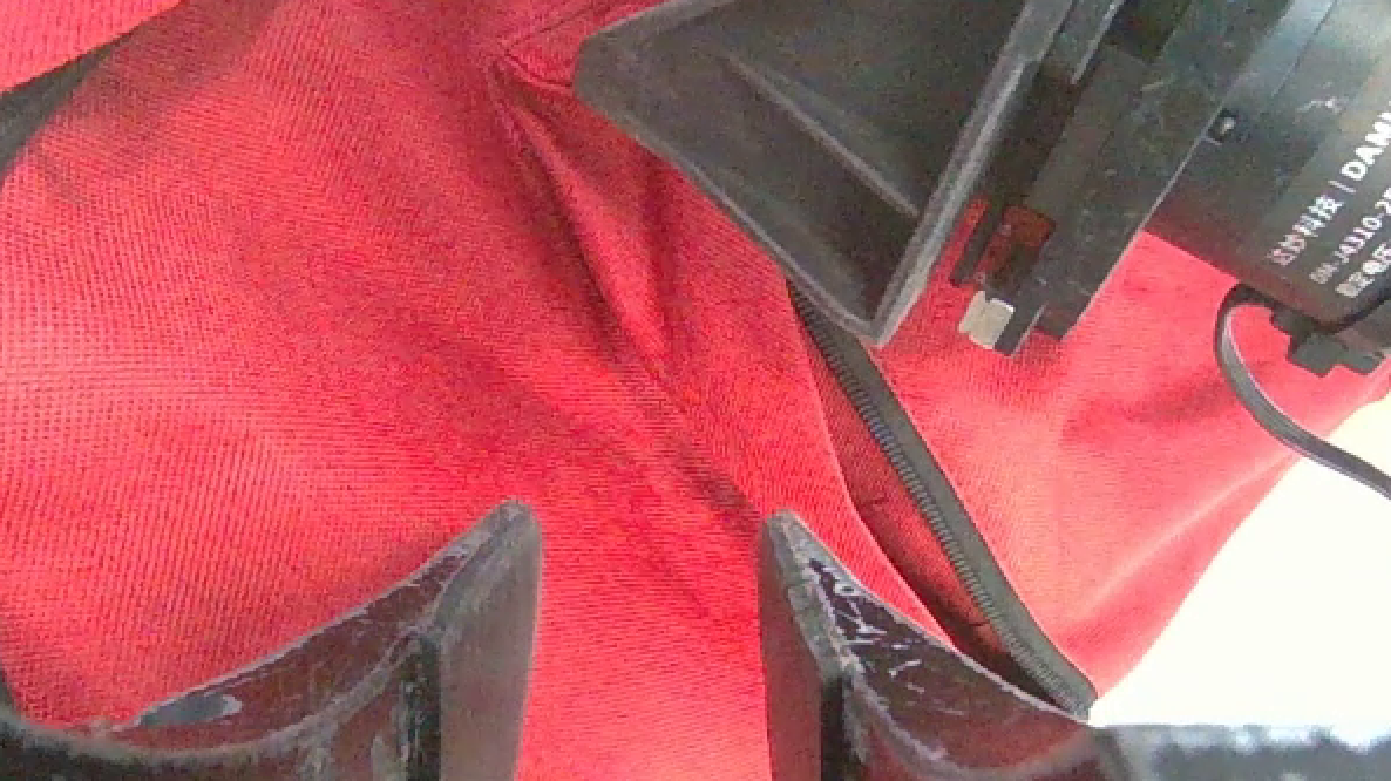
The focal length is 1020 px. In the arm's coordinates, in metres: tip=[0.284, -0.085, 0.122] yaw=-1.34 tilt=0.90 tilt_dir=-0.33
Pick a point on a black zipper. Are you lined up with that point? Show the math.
Black zipper: at (880, 425)
Where the gripper would land if it went straight down: (497, 448)
Gap right in the picture ≈ 0.075 m
Gap up in the picture ≈ 0.002 m
Picture right, in the arm's axes = (cos(yaw), sin(yaw)) = (cos(-1.34), sin(-1.34)) = (0.229, -0.973)
Picture up, in the arm's axes = (-sin(yaw), cos(yaw)) = (0.973, 0.229)
Move = gap right × picture right + gap up × picture up = 0.075 × (0.229, -0.973) + 0.002 × (0.973, 0.229) = (0.019, -0.073) m
Target = tip + move = (0.284, -0.085) + (0.019, -0.073) = (0.303, -0.158) m
Length of the move = √(0.019² + (-0.073)²) = 0.075 m
Lined up (within 0.02 m)? 0.075 ≥ 0.02, so no
